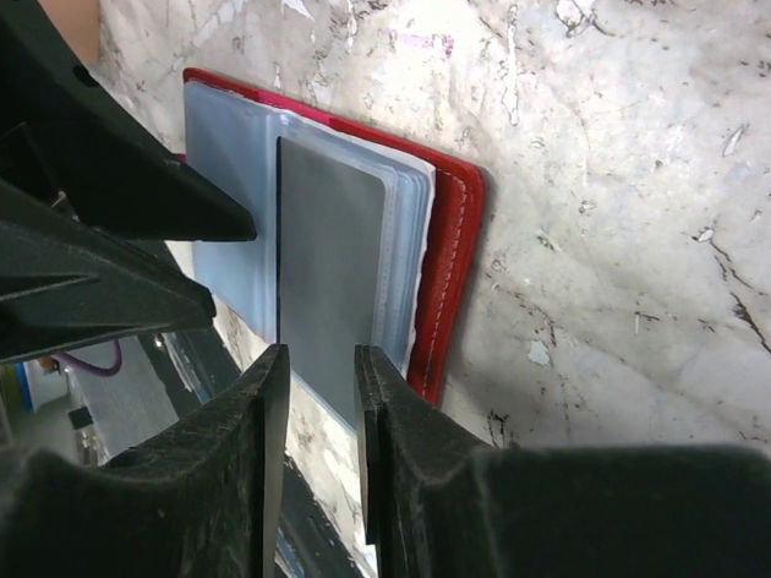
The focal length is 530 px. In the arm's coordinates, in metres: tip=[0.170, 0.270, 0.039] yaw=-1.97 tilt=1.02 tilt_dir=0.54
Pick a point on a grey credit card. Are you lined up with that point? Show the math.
Grey credit card: at (331, 195)
Going straight down, the gripper lands at: (366, 338)
Offset right in the image: about -0.015 m
Offset up in the image: about 0.040 m
Image right, in the arm's axes = (cos(yaw), sin(yaw)) = (cos(-1.97), sin(-1.97)) = (-0.389, -0.921)
Image up, in the arm's axes = (-sin(yaw), cos(yaw)) = (0.921, -0.389)
Move = offset right * image right + offset up * image up = -0.015 * (-0.389, -0.921) + 0.040 * (0.921, -0.389) = (0.043, -0.002) m
New position = tip + move = (0.170, 0.270) + (0.043, -0.002) = (0.213, 0.268) m
Distance to move = sqrt(0.043^2 + (-0.002)^2) = 0.043 m
Lined up (within 0.02 m)? 0.043 >= 0.02, so no
